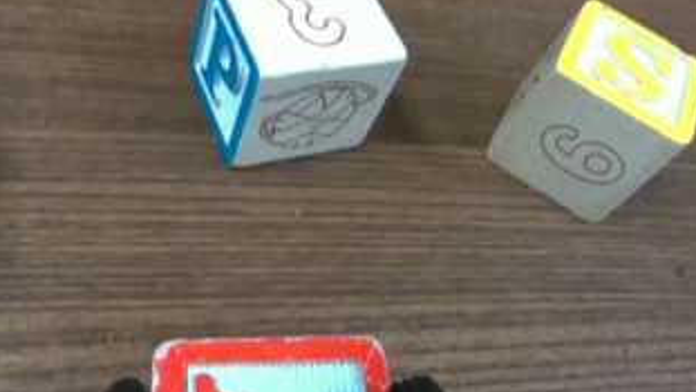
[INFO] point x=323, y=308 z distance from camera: 0.14 metres
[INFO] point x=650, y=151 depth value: 0.15 metres
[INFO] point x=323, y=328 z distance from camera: 0.13 metres
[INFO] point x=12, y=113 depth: 0.14 metres
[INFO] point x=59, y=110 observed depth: 0.14 metres
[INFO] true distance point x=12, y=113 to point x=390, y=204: 0.08 metres
